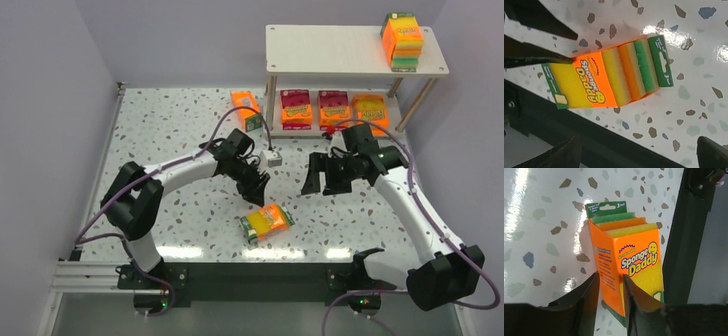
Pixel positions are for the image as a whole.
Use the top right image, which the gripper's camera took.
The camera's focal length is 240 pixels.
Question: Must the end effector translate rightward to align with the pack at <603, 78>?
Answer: No

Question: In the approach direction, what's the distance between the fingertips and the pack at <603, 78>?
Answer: 12.5 cm

